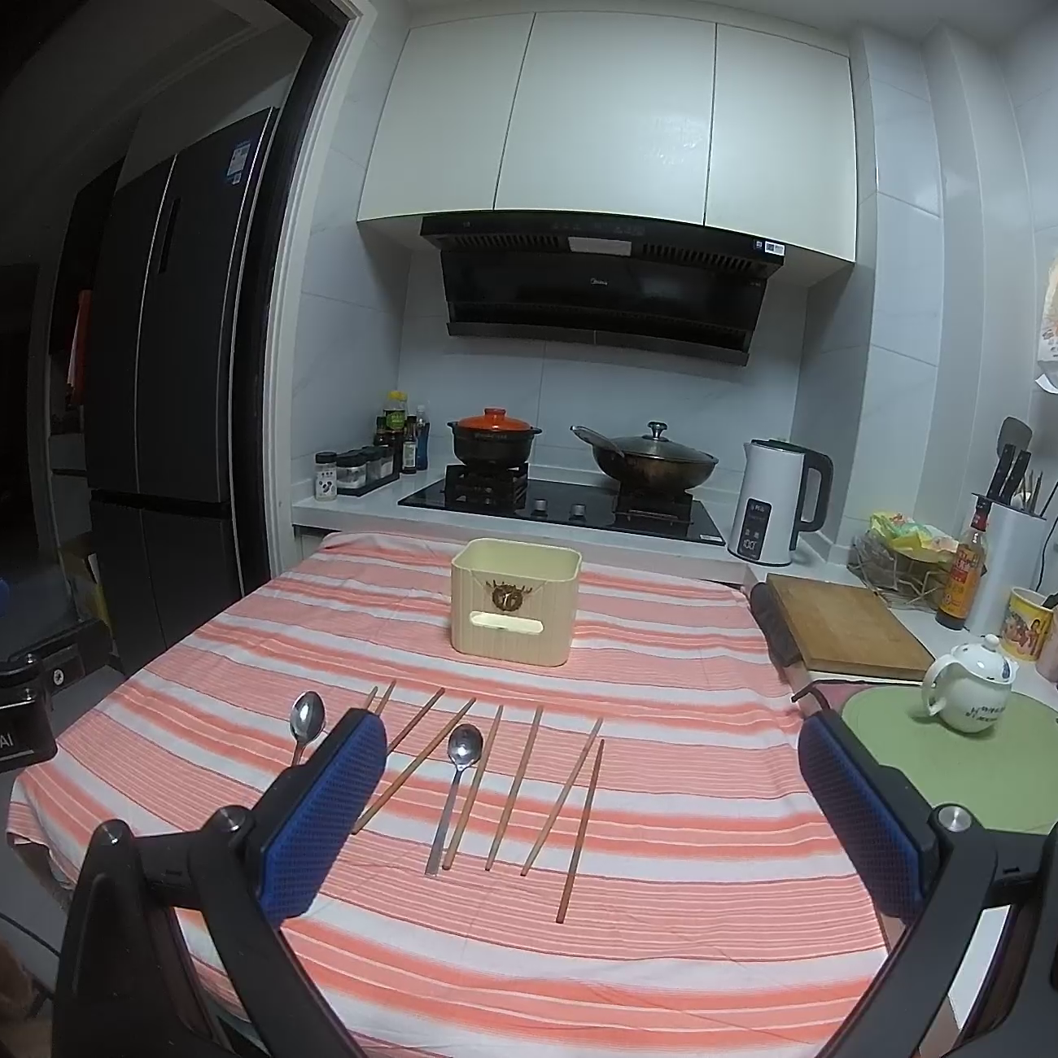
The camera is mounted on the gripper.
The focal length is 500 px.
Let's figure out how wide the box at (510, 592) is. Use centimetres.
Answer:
16.1cm.
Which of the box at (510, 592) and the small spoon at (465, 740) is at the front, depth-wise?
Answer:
The small spoon.
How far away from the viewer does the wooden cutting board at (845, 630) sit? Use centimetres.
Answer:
65.8cm.
